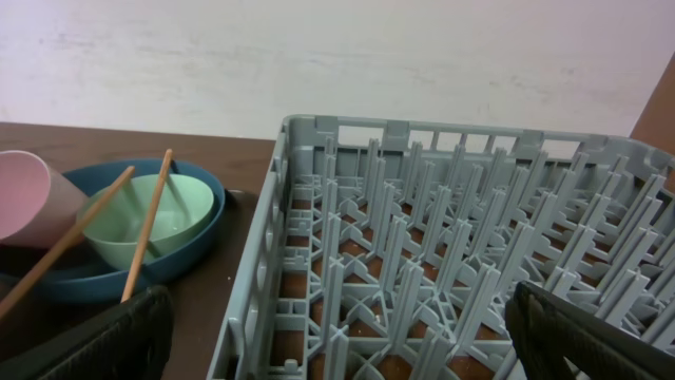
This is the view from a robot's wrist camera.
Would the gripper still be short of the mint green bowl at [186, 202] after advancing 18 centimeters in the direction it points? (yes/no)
yes
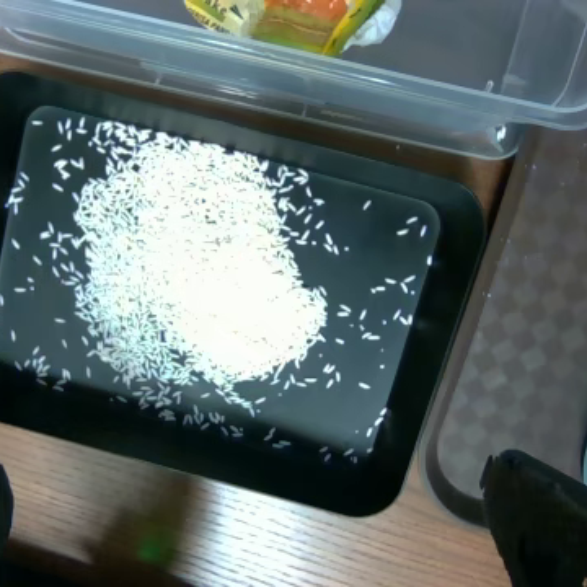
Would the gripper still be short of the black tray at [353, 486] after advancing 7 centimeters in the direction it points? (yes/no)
yes
